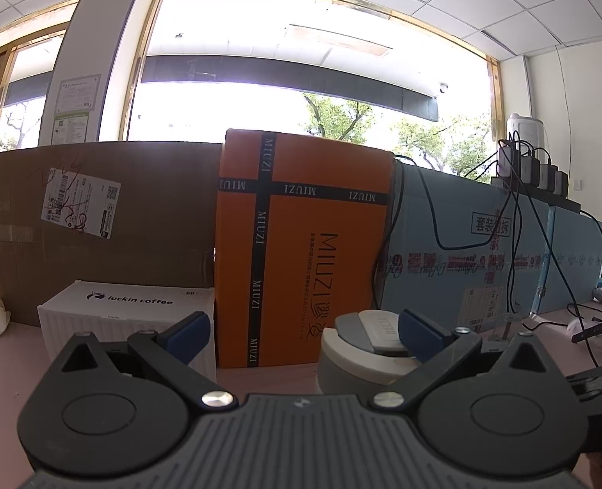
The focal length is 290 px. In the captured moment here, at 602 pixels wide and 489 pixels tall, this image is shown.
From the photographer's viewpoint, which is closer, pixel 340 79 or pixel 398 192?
pixel 398 192

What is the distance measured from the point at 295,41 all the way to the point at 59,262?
128.16 inches

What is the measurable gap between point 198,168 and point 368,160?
209 mm

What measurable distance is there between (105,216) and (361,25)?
2.934 m

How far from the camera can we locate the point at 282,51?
9.550ft

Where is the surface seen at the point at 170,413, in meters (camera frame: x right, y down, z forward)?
(-0.029, 0.038, 0.053)

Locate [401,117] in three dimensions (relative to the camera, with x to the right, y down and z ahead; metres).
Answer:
(1.356, -1.721, 3.523)

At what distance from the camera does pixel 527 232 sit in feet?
1.557

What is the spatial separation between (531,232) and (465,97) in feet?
11.290

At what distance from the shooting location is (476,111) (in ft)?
9.083

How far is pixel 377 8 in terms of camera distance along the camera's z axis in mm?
1852

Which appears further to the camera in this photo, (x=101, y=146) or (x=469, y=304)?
(x=469, y=304)

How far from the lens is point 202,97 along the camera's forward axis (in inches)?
117.04

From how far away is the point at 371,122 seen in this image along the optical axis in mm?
3510

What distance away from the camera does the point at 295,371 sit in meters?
0.354

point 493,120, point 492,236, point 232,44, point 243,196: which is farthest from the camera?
point 232,44

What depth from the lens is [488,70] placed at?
225.2cm

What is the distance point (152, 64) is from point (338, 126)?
8.096 ft

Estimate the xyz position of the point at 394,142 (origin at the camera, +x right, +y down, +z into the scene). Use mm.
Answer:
(1236, -1361, 3586)

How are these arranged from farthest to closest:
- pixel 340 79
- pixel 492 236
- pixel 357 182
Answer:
pixel 340 79 → pixel 492 236 → pixel 357 182

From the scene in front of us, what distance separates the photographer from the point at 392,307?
1.299 ft

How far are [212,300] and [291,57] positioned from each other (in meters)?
3.572

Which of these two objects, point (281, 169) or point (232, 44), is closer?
point (281, 169)
